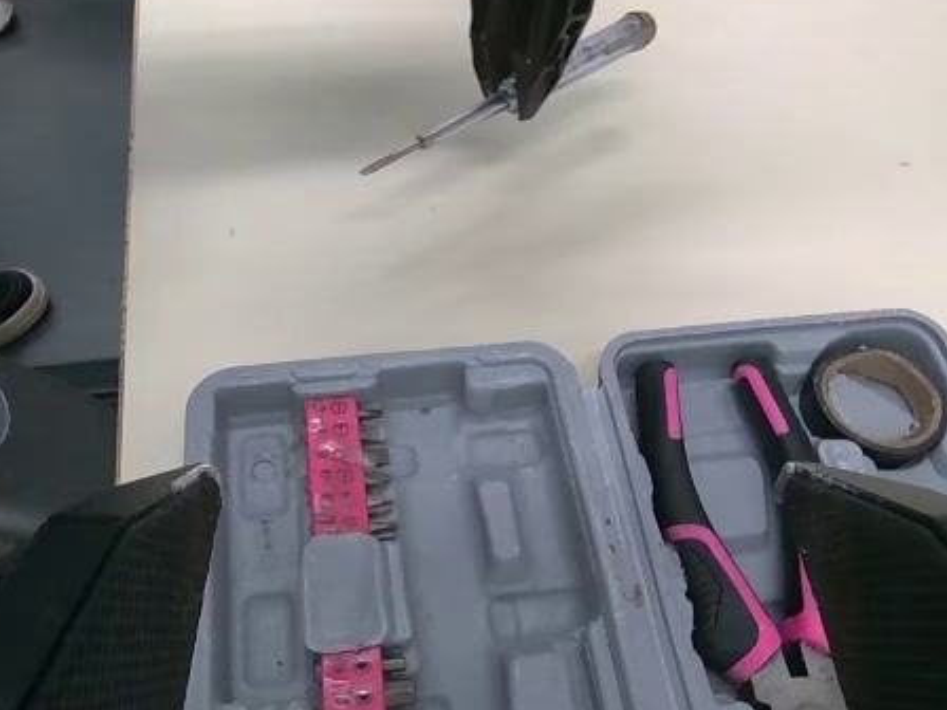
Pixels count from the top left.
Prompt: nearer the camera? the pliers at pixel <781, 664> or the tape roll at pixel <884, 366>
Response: pliers

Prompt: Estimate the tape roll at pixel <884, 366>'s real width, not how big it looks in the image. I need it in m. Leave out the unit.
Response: 0.043

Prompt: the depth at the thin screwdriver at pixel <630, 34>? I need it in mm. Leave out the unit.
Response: 332

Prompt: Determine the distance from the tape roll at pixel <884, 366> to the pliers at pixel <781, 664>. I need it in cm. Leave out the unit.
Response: 11.2

